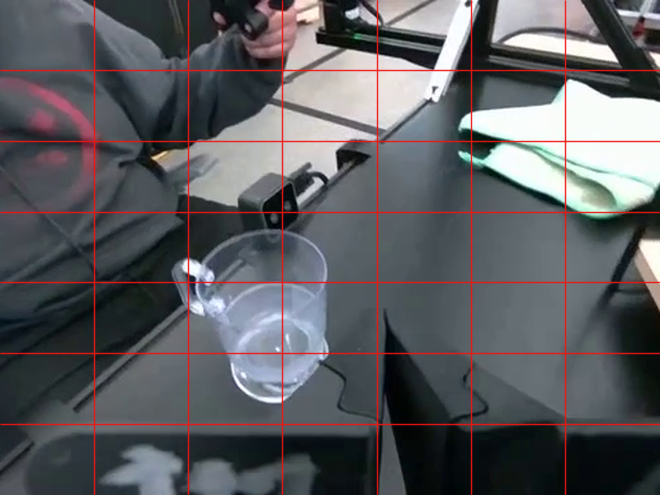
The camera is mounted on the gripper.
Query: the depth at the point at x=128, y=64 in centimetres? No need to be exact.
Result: approximately 65 centimetres
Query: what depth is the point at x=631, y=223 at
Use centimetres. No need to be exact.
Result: approximately 39 centimetres
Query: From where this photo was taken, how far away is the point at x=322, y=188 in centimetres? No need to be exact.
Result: approximately 45 centimetres
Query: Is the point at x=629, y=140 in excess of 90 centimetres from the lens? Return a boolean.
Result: false
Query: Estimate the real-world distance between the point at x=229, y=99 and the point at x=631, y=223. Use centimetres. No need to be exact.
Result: approximately 57 centimetres
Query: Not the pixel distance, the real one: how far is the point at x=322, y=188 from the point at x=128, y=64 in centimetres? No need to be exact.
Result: approximately 40 centimetres
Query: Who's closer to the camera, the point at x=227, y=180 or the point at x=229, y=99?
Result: the point at x=229, y=99
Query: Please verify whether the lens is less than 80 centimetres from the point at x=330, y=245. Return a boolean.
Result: true
